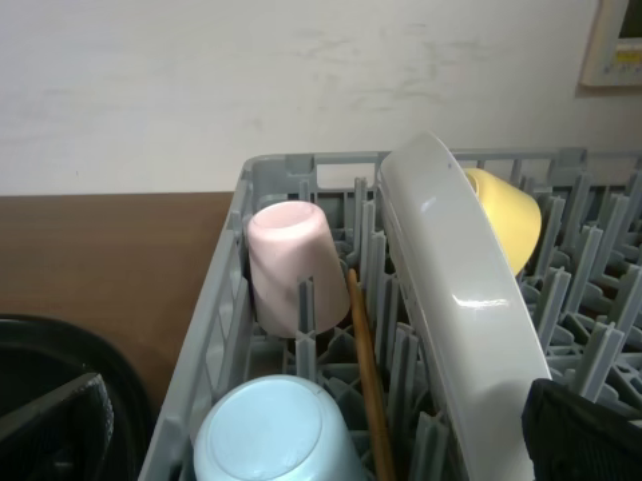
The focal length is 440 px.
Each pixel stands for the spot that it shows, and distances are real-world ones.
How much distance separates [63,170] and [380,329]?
0.535 m

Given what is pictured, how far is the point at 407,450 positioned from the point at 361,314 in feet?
0.357

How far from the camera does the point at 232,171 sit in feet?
2.019

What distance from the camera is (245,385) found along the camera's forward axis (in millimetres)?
181

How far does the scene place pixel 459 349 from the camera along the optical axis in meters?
0.117

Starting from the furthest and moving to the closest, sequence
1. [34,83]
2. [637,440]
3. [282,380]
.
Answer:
[34,83], [282,380], [637,440]

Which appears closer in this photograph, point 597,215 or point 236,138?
point 597,215

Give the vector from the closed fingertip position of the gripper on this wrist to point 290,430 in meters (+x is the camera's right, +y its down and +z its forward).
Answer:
(-0.010, 0.036, 0.065)

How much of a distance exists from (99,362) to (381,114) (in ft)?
1.451

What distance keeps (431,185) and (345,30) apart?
45.9cm

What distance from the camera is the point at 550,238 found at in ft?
1.319

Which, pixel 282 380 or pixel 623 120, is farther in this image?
pixel 623 120

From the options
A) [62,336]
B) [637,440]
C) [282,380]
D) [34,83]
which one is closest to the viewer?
[637,440]

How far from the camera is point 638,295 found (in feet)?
0.993

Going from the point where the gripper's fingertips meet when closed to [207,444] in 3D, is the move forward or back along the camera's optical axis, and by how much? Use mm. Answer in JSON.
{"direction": "forward", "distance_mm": 65}

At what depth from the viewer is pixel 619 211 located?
42.2 centimetres

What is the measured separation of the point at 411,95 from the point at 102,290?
1.429ft

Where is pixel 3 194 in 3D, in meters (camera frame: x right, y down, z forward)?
(-0.470, -0.068, 0.628)

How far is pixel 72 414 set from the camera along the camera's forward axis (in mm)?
81

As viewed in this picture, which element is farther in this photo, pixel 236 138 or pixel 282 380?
pixel 236 138

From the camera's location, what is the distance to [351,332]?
0.333 metres

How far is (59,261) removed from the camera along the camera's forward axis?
1.545ft

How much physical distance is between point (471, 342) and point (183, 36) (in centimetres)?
54.1

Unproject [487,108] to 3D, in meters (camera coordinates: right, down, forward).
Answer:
(0.221, -0.175, 0.578)

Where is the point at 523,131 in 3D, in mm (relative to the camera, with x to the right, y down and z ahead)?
(276, -149, 594)

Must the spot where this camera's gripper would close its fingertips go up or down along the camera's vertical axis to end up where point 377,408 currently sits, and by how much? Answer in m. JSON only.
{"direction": "down", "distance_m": 0.068}

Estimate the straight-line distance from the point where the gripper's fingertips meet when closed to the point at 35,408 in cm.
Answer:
5.2
